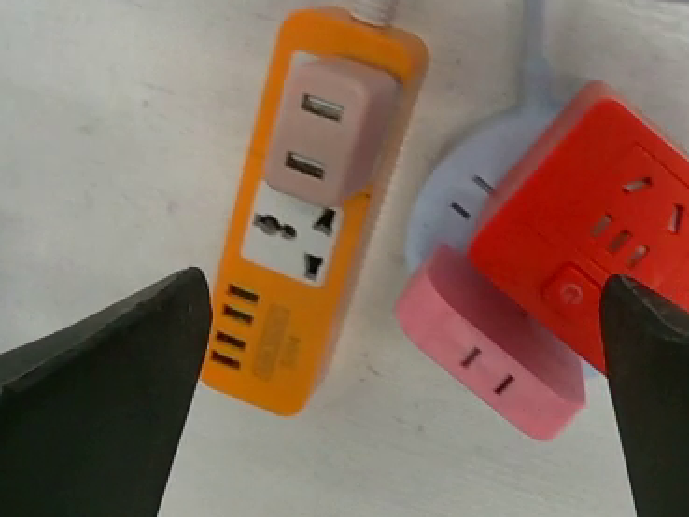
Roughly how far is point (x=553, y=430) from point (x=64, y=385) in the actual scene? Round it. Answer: roughly 0.16 meters
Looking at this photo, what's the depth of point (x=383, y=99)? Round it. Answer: roughly 0.22 meters
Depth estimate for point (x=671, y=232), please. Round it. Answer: roughly 0.18 meters
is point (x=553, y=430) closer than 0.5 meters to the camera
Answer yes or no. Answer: yes
